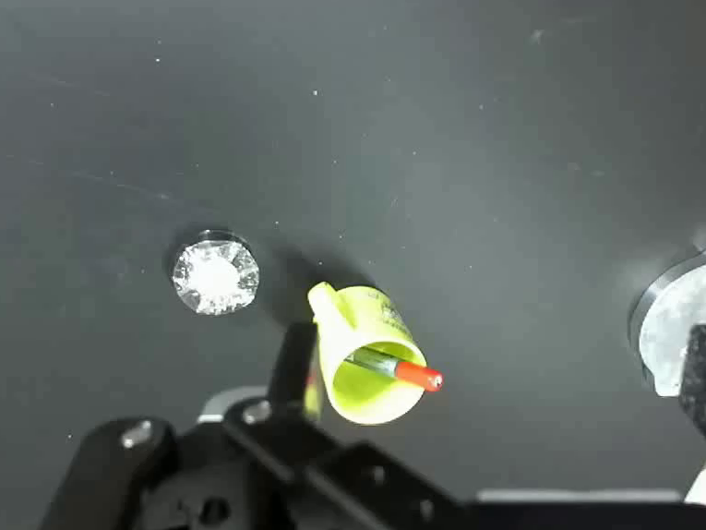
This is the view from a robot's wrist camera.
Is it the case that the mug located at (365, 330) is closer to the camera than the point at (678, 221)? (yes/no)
Yes.

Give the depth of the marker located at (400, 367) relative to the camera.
Approximately 57.2 cm.

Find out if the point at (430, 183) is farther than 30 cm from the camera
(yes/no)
Yes.

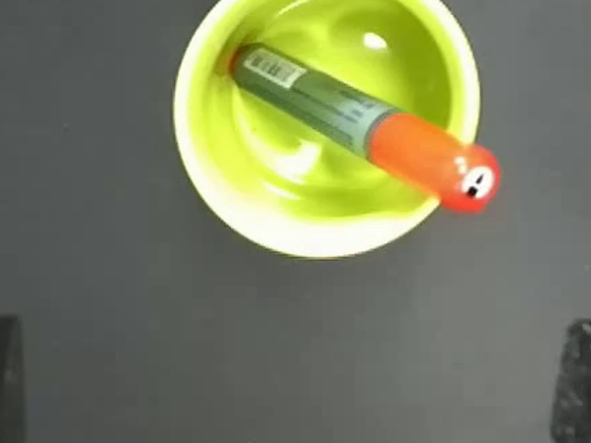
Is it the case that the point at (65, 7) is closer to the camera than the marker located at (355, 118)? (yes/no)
No.

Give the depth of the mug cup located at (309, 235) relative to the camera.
Approximately 31.4 cm.

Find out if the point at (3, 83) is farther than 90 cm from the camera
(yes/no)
No.

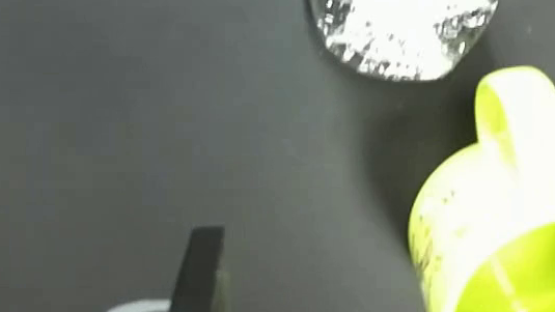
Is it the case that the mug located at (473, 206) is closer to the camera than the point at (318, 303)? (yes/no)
Yes.

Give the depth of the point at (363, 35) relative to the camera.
Approximately 29.5 cm.

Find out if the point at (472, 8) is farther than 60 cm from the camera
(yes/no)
No.

